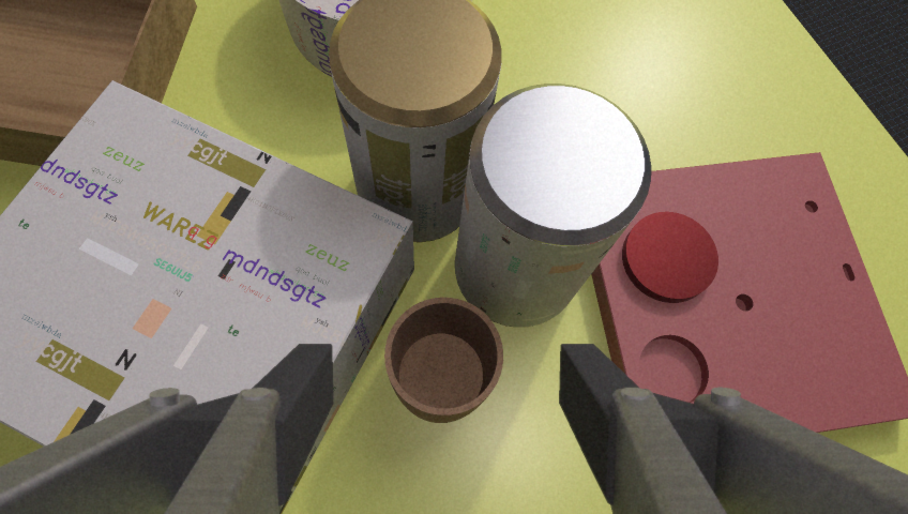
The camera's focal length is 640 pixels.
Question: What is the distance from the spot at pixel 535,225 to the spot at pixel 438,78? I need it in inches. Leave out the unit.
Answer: 2.6

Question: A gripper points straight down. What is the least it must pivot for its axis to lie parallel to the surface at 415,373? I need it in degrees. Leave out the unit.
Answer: 90

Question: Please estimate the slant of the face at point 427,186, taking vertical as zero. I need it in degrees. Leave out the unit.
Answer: 0

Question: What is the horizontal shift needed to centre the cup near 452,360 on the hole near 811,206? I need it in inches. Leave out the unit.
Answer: 8.6

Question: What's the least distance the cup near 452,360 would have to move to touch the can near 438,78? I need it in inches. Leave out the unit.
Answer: 1.8

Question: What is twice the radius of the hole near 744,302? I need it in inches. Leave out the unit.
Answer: 0.4

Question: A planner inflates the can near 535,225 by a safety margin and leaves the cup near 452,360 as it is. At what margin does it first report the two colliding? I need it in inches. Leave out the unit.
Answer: 0.4

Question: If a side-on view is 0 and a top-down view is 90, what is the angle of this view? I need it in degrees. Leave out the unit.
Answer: 69

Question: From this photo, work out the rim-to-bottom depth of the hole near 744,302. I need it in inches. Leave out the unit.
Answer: 0.3

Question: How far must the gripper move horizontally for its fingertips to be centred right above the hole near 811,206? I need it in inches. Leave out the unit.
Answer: 9.2

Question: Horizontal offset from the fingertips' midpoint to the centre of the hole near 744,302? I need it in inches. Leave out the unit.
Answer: 6.6

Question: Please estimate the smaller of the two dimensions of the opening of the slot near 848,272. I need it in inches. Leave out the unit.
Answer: 0.2

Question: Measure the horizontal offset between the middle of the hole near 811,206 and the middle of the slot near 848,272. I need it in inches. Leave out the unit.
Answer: 1.5

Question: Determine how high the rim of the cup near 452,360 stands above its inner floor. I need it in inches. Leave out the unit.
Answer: 1.9

